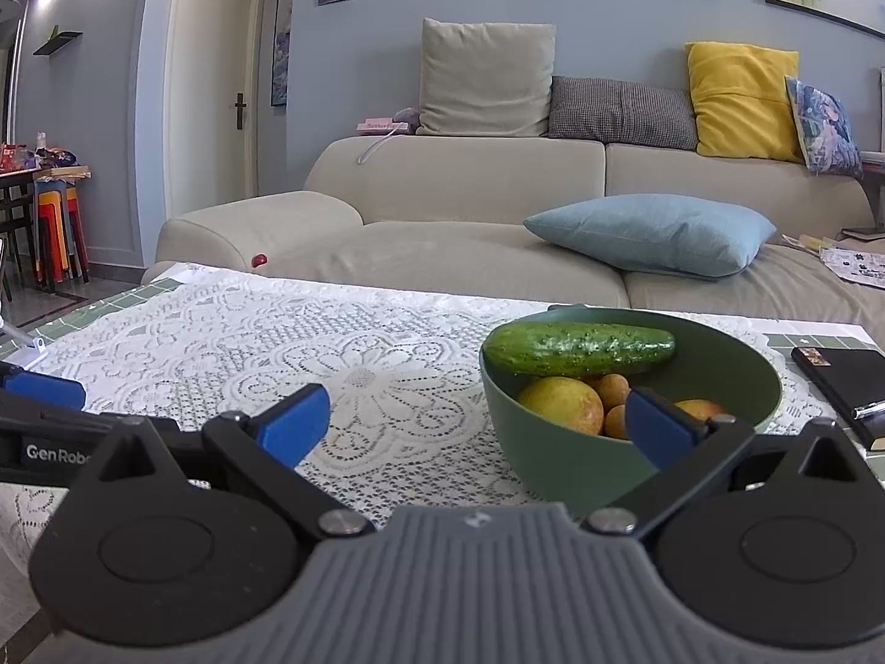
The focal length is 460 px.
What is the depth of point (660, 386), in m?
0.348
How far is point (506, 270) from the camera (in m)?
0.799
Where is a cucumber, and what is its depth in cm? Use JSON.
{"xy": [581, 350], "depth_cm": 30.2}
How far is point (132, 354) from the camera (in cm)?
41.6
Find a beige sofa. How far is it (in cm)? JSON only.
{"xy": [486, 210], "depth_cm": 137.3}
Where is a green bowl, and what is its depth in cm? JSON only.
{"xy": [725, 358], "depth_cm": 30.6}
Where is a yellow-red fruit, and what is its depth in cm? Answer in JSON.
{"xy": [563, 404], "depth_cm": 27.4}
